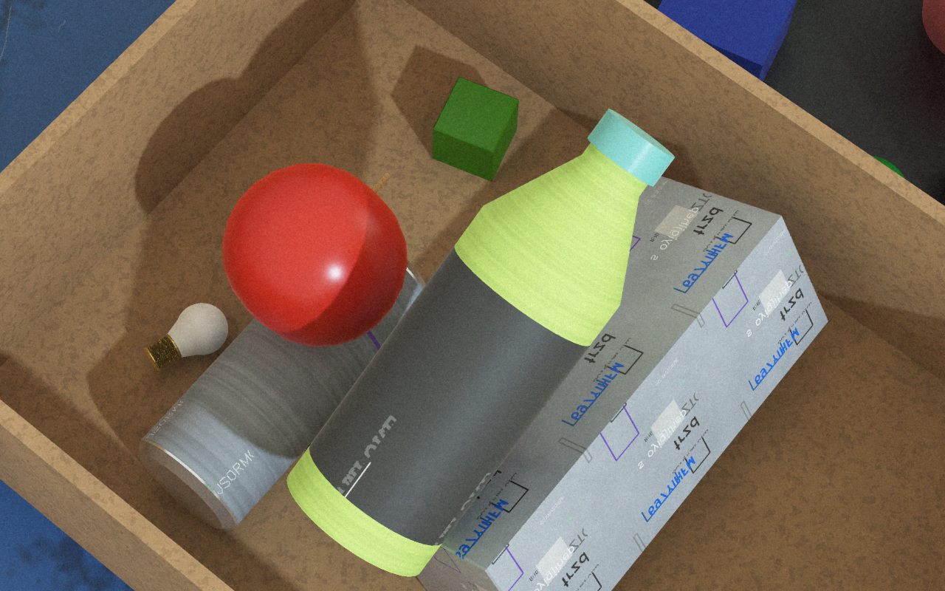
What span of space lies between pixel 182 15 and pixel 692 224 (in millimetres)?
225

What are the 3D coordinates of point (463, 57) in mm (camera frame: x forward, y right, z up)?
(985, -4, 112)

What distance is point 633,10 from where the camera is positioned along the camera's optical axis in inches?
33.88

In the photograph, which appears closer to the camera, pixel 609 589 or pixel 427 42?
pixel 609 589

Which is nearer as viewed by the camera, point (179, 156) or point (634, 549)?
point (634, 549)

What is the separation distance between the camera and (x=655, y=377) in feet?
2.70

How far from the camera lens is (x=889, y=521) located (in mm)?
896

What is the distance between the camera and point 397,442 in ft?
2.50

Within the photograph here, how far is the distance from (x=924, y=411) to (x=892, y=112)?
0.488 ft

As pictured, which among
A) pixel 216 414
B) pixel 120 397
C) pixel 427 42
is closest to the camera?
pixel 216 414

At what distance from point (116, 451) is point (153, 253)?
9.5 centimetres

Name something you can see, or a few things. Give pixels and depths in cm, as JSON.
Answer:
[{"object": "bulb", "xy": [190, 335], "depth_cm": 90.4}, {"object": "can", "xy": [256, 414], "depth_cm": 85.6}]

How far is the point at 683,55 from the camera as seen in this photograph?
859 millimetres

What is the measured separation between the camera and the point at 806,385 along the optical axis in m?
0.92

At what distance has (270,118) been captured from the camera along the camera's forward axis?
3.184ft

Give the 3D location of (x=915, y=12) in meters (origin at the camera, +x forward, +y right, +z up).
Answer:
(1.000, 0.211, 0.135)

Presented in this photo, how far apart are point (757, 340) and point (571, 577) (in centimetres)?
12.7

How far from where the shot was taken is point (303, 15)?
3.134 ft
